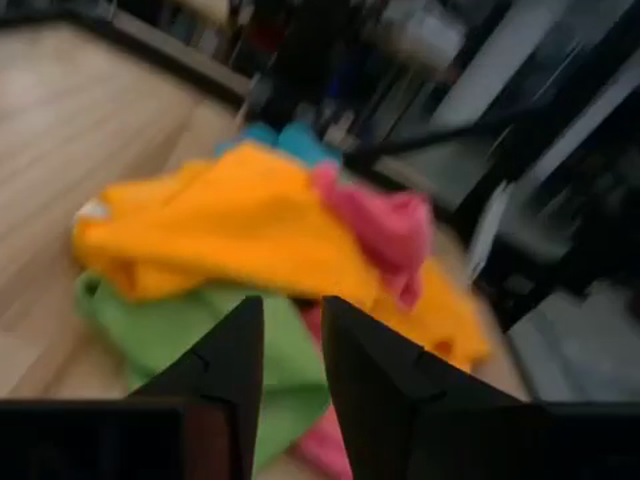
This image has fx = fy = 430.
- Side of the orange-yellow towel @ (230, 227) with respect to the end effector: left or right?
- Left.
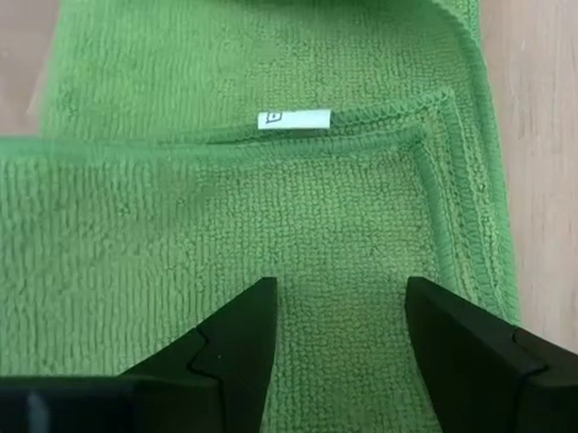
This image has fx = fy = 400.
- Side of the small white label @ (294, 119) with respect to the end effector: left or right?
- Left.
